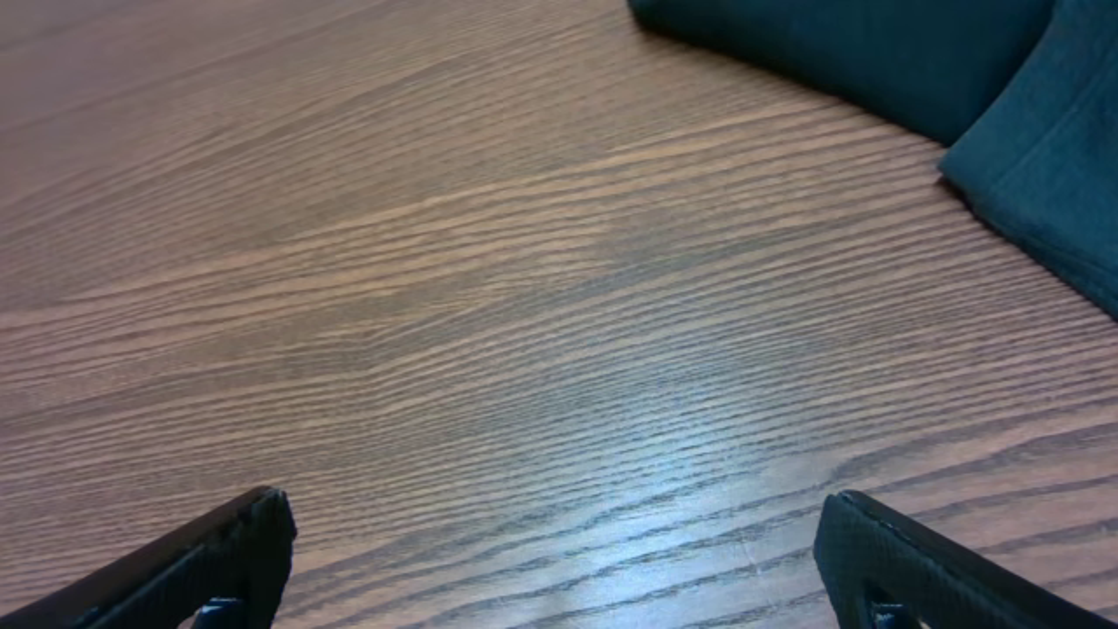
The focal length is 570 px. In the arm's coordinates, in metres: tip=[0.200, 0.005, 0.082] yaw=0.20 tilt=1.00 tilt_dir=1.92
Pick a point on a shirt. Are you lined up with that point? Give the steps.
Shirt: pixel (1055, 172)
Where the gripper would land if it went straight down: (620, 585)
Gap right in the image ≈ 0.159 m
Gap up in the image ≈ 0.125 m
Image right, in the arm's axes = (cos(yaw), sin(yaw)) = (cos(0.20), sin(0.20)) = (0.980, 0.199)
Image up, in the arm's axes = (-sin(yaw), cos(yaw)) = (-0.199, 0.980)
Move = gap right · image right + gap up · image up = 0.159 · (0.980, 0.199) + 0.125 · (-0.199, 0.980) = (0.131, 0.154) m
New position = tip + move = (0.200, 0.005) + (0.131, 0.154) = (0.331, 0.159) m
Distance to move = √(0.131² + 0.154²) = 0.202 m
Lined up (within 0.02 m)? 0.202 ≥ 0.02, so no
